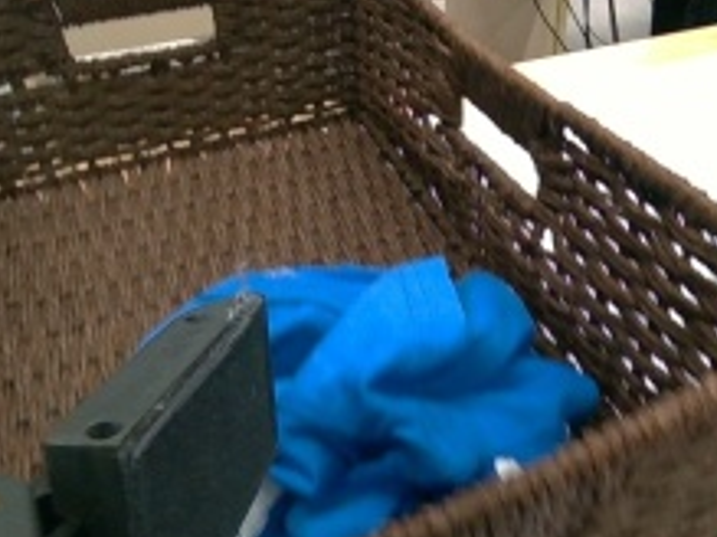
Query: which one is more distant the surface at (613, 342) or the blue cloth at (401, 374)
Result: The surface at (613, 342) is deeper.
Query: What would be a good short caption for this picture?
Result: Crumpled blue fabric in a brown woven basket
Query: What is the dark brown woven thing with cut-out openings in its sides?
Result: It is a wicker-style basket with handle holes.
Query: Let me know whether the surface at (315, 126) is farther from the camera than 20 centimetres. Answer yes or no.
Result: Yes.
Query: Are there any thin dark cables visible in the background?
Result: Yes, near the top right.
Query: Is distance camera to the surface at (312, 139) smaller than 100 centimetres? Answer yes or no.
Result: Yes.
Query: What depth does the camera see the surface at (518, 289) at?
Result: Looks like 31.9 centimetres.
